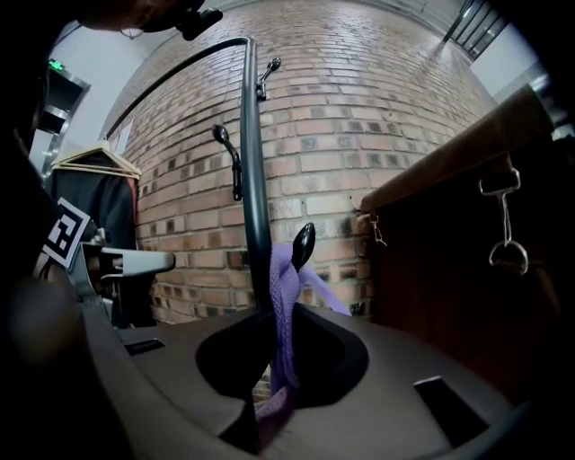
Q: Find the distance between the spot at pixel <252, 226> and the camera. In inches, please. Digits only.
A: 4.9
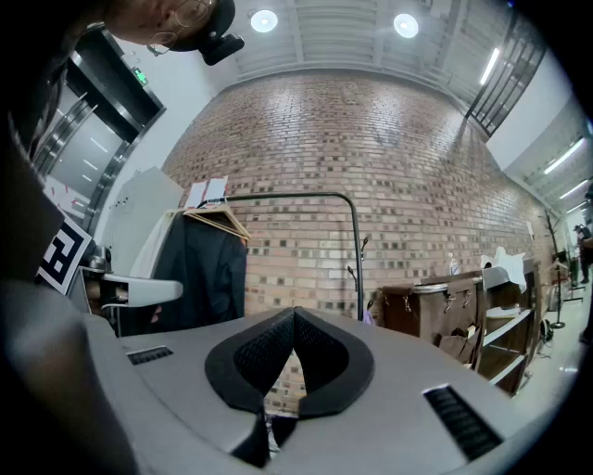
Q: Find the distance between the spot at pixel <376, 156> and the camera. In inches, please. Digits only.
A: 41.3
